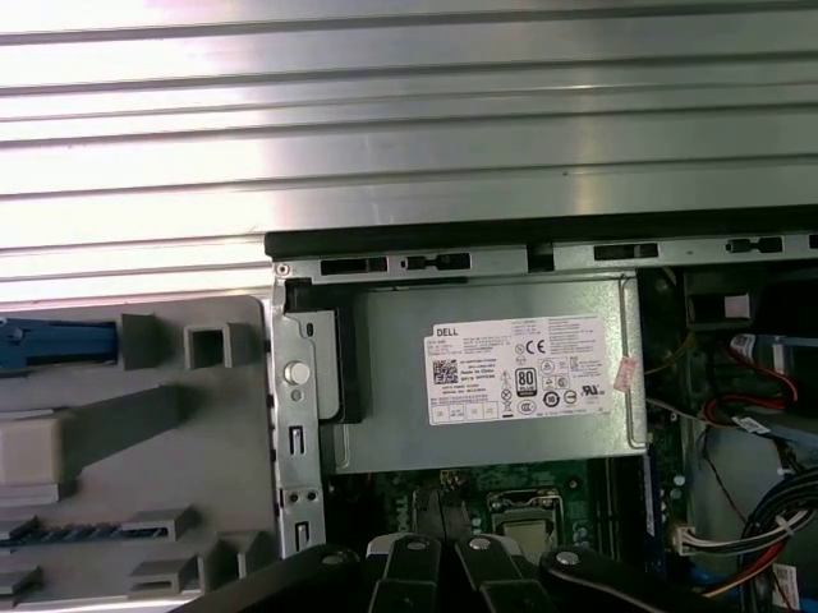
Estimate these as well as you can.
The estimated width of the white sticker at (x=538, y=367) is 42 millimetres.
The distance from the camera to the white sticker at (x=538, y=367) is 215 millimetres.
The true length of the white sticker at (x=538, y=367), not its pixel size, is 77 millimetres.
